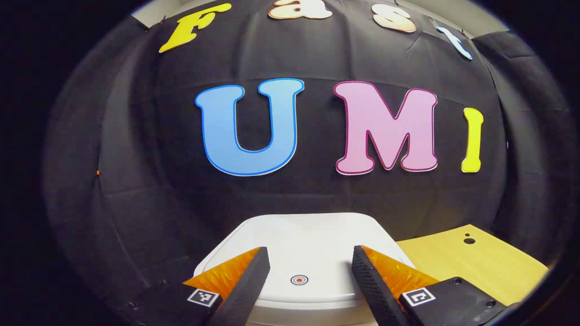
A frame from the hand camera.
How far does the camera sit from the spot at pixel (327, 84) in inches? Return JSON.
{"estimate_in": 18.1}

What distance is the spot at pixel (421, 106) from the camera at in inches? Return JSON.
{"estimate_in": 17.1}

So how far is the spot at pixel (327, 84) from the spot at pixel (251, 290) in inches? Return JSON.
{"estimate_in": 20.7}

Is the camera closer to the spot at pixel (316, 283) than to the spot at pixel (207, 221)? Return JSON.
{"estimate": true}

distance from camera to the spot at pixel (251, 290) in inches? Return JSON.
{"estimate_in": 3.4}

